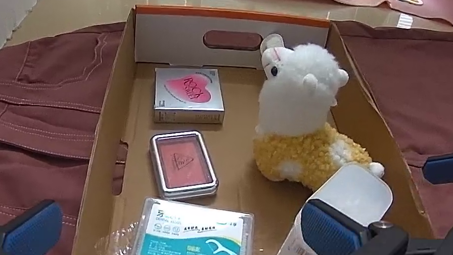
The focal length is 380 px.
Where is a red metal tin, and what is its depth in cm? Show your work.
Location: (184, 164)
Edges: (152, 168), (211, 161)
Apparent span = √((211 - 152)² + (168 - 161)²) = 59 px
Actual span ≈ 5.0 cm
Depth = focal length × actual span / apparent span = 380 × 5.0 / 59 = 32.2 cm
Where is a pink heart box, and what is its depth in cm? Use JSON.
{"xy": [189, 101], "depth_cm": 36.8}
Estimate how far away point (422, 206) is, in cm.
22.4
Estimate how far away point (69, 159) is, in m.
0.328
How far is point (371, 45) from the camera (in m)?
0.506
